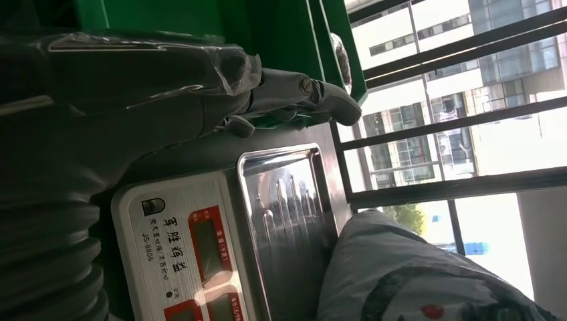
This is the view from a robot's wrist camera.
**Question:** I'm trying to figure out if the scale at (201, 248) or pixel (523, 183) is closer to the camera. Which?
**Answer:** scale at (201, 248)

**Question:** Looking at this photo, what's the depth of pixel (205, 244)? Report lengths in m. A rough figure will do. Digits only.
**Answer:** 0.24

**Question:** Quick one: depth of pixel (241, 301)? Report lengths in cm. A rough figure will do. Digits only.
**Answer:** 25

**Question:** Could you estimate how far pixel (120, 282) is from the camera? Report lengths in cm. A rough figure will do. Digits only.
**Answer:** 21

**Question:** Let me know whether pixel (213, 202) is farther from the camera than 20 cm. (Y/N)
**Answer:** Y.

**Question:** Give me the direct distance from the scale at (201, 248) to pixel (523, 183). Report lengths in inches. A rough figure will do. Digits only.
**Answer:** 120

